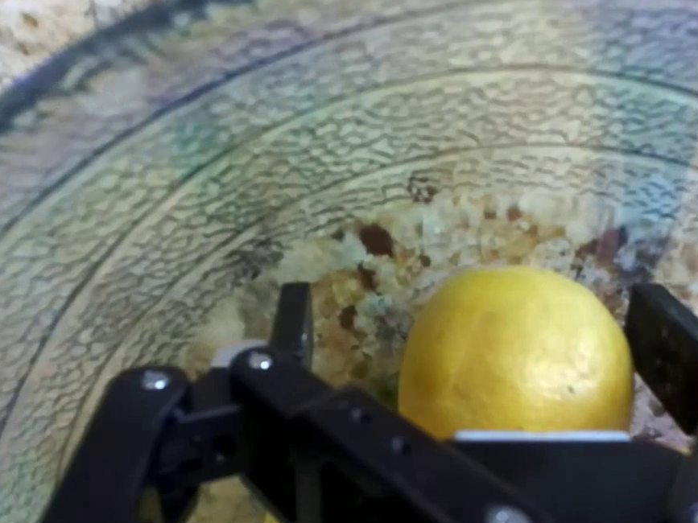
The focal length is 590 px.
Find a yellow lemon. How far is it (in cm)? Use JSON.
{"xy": [518, 352], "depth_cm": 12.7}
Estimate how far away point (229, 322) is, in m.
0.187
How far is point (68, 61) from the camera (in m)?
0.074
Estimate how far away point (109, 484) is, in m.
0.083
